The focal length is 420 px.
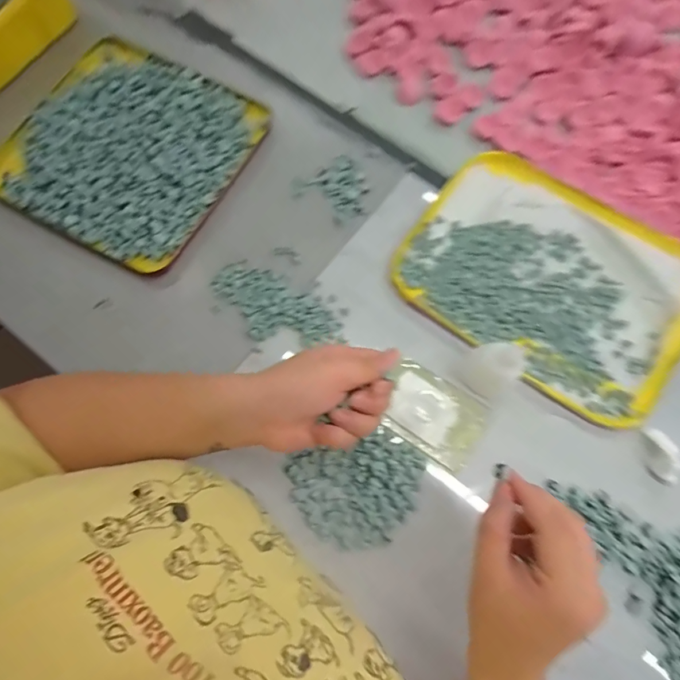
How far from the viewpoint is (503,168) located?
0.468 meters

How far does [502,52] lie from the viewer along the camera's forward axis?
52.8 centimetres

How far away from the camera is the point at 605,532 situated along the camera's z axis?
0.365m

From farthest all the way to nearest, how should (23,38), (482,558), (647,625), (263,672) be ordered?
(23,38)
(647,625)
(482,558)
(263,672)

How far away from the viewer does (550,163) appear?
0.480 m

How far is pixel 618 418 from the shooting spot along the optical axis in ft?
1.326

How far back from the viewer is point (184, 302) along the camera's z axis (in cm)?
44.6

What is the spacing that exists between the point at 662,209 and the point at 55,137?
25.79 inches

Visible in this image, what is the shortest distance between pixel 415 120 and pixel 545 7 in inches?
8.79

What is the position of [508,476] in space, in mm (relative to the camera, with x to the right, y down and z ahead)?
(107, 88, 272)

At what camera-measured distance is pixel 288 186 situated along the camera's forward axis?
47.0cm

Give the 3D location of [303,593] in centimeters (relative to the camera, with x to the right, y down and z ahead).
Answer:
(-2.4, 16.5, 26.7)

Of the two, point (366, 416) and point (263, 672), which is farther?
point (366, 416)

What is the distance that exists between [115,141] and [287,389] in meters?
0.368

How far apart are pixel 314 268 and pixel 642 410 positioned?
33.8cm

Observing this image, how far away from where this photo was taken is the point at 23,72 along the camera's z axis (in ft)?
1.702

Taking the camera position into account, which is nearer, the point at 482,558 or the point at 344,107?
the point at 482,558

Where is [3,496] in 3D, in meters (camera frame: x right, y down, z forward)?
(-0.181, 0.084, 0.214)

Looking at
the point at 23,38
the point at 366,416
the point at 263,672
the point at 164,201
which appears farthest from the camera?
the point at 23,38

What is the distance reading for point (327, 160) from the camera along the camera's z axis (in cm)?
48.6

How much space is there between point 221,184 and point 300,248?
0.110 meters

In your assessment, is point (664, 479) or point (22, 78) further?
point (22, 78)

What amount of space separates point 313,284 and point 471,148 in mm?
243
